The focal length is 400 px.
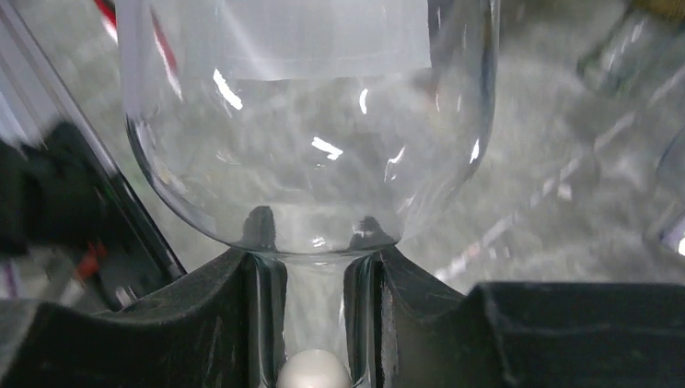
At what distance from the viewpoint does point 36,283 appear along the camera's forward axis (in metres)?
0.37

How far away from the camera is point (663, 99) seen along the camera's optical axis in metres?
0.25

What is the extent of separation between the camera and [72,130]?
1.227ft

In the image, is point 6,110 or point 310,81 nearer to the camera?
point 310,81

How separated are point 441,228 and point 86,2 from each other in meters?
0.41

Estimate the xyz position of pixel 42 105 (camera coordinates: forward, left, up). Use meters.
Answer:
(0.395, 0.305, 0.090)

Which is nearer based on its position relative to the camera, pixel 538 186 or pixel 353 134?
pixel 353 134

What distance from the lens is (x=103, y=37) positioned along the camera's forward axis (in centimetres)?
38.3

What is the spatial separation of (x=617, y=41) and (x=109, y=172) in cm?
41.4

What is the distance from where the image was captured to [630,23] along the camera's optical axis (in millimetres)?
257

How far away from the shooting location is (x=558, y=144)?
264mm

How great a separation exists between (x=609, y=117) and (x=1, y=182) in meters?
0.39

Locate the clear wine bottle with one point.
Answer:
(307, 103)

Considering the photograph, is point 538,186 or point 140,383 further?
point 538,186

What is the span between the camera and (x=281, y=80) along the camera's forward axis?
117mm

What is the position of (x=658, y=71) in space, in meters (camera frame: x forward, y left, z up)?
(0.252, -0.201, 0.078)

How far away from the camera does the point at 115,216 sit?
344mm

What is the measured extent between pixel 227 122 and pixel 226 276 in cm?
4.9
